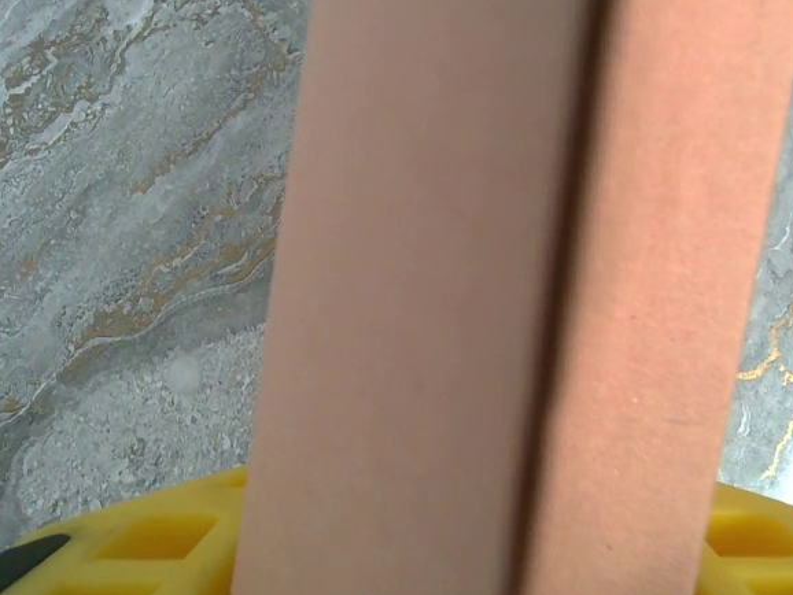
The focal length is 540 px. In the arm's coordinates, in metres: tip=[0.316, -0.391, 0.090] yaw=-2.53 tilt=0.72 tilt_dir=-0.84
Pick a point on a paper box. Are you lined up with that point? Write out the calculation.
Paper box: at (535, 269)
Spot straight below the gripper: (453, 485)
Offset right in the image ≈ 0.013 m
Offset up in the image ≈ 0.022 m
Image right, in the arm's axes = (cos(yaw), sin(yaw)) = (cos(-2.53), sin(-2.53)) = (-0.819, -0.574)
Image up, in the arm's axes = (-sin(yaw), cos(yaw)) = (0.574, -0.819)
Move = offset right * image right + offset up * image up = 0.013 * (-0.819, -0.574) + 0.022 * (0.574, -0.819) = (0.002, -0.025) m
Goal = tip + move = (0.316, -0.391) + (0.002, -0.025) = (0.318, -0.416) m
Length of the move = sqrt(0.002^2 + (-0.025)^2) = 0.025 m
Lined up (within 0.02 m)? 0.025 >= 0.02, so no
